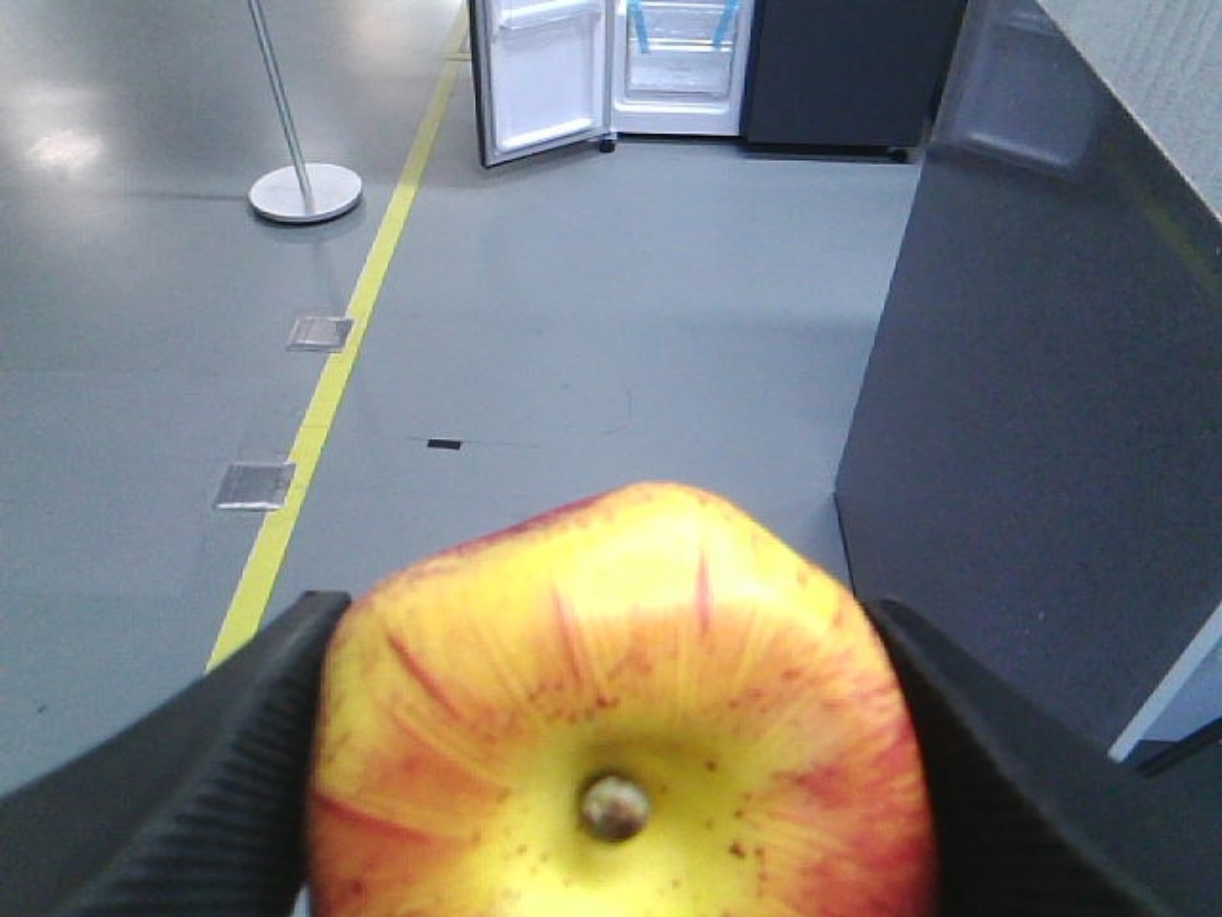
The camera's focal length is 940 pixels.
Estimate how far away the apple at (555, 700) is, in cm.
9.2
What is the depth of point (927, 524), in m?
1.189
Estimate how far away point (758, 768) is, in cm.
8.9
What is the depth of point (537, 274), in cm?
217.2
